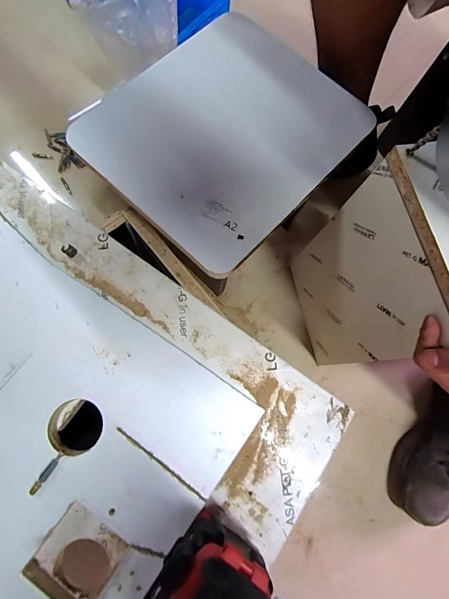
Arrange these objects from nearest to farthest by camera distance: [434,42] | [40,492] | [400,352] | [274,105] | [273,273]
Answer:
[40,492], [400,352], [274,105], [273,273], [434,42]

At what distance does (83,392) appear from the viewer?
29.0 centimetres

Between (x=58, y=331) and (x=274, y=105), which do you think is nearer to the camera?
(x=58, y=331)

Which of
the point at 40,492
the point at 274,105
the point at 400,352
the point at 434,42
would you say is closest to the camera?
the point at 40,492

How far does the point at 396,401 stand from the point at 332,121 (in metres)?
0.458

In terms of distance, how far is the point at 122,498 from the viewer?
27.2cm

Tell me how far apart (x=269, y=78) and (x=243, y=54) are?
47 mm

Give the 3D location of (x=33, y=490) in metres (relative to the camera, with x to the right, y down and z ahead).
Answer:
(-0.169, 0.169, 0.263)

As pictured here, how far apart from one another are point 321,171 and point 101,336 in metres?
0.312

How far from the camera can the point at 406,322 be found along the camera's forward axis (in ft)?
1.027

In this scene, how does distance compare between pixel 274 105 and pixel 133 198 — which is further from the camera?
pixel 274 105

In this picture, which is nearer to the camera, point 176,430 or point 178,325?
point 176,430

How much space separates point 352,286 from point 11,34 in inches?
35.02

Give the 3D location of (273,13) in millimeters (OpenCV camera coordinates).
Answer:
(161, -939, 978)

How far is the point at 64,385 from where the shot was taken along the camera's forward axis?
0.290 metres

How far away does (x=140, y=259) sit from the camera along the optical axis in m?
0.346

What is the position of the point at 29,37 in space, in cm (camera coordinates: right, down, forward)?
(-42.7, -57.5, 65.4)

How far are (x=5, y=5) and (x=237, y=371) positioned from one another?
3.129ft

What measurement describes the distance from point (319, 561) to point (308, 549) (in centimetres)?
2.6

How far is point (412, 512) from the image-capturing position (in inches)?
17.73

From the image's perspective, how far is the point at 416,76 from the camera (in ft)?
2.318

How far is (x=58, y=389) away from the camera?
28.9 centimetres

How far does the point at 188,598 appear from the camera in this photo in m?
0.205
